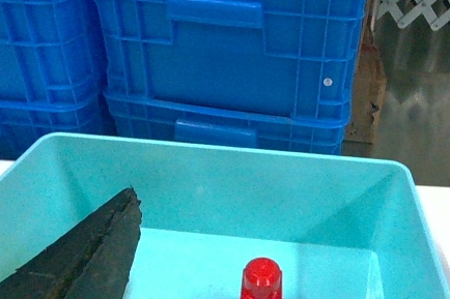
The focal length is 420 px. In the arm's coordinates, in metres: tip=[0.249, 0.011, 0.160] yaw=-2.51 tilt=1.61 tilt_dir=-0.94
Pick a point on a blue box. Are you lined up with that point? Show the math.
Blue box: pixel (59, 165)
Spot straight below the gripper: below the image
Offset right in the image ≈ -0.197 m
Offset up in the image ≈ 0.220 m
Image right, in the arm's axes = (cos(yaw), sin(yaw)) = (cos(-2.51), sin(-2.51)) = (-0.807, -0.590)
Image up, in the arm's axes = (-sin(yaw), cos(yaw)) = (0.590, -0.807)
Move = offset right * image right + offset up * image up = -0.197 * (-0.807, -0.590) + 0.220 * (0.590, -0.807) = (0.289, -0.061) m
Goal = tip + move = (0.249, 0.011) + (0.289, -0.061) = (0.538, -0.050) m
Distance to move = sqrt(0.289^2 + (-0.061)^2) = 0.295 m
Lined up (within 0.02 m)? 0.295 >= 0.02, so no
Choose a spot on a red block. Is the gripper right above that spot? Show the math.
Red block: pixel (260, 298)
Spot straight below the gripper: below the image
Offset right in the image ≈ -0.014 m
Offset up in the image ≈ 0.119 m
Image right, in the arm's axes = (cos(yaw), sin(yaw)) = (cos(-2.51), sin(-2.51)) = (-0.807, -0.590)
Image up, in the arm's axes = (-sin(yaw), cos(yaw)) = (0.590, -0.807)
Move = offset right * image right + offset up * image up = -0.014 * (-0.807, -0.590) + 0.119 * (0.590, -0.807) = (0.082, -0.088) m
Goal = tip + move = (0.249, 0.011) + (0.082, -0.088) = (0.331, -0.077) m
Distance to move = sqrt(0.082^2 + (-0.088)^2) = 0.120 m
Lined up (within 0.02 m)? 0.120 >= 0.02, so no
